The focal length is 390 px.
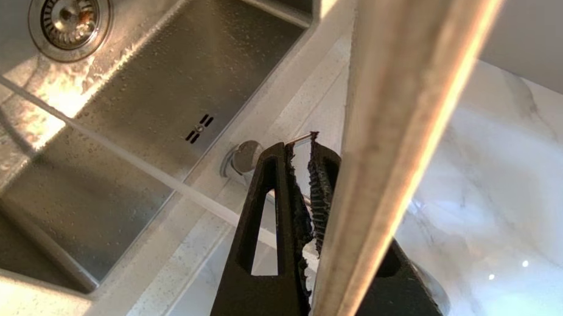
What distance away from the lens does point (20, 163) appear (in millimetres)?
507

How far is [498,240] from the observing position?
1.858 ft

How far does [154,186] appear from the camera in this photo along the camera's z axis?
50.7 cm

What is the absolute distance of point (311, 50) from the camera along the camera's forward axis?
2.096ft

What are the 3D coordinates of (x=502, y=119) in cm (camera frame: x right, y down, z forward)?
(36.0, -6.3, 65.5)

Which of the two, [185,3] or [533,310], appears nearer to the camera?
[533,310]

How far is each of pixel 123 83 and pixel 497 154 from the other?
1.918 ft

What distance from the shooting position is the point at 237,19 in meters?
0.625

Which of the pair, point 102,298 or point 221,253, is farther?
point 221,253

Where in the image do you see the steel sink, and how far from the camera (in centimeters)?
(166, 90), 56.9 centimeters

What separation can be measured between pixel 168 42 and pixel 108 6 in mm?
104

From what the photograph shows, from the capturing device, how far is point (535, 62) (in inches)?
25.84

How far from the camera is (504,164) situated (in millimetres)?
619

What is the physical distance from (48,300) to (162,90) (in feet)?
1.050

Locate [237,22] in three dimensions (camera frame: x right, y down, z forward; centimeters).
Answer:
(-7.1, -21.5, 62.2)

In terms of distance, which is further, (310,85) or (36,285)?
(310,85)

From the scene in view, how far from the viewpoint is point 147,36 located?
1.967ft

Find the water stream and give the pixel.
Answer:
(117, 151)

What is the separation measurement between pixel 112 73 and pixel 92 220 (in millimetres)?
224
